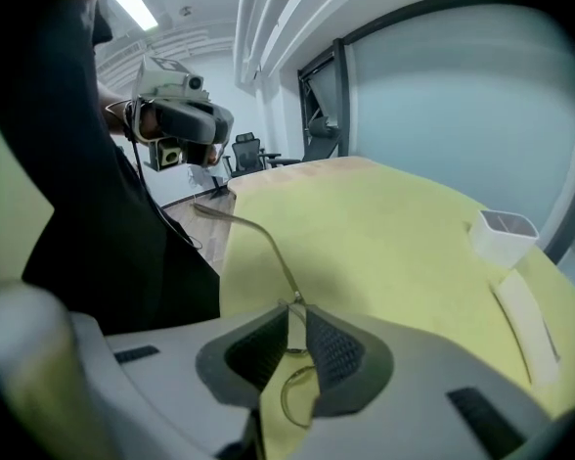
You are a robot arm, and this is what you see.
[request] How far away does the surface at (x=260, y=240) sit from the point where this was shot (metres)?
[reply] Looks like 0.28 m.
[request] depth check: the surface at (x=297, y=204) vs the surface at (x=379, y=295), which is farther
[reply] That would be the surface at (x=297, y=204).
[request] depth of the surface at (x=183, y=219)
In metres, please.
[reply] The surface at (x=183, y=219) sits about 2.11 m away.
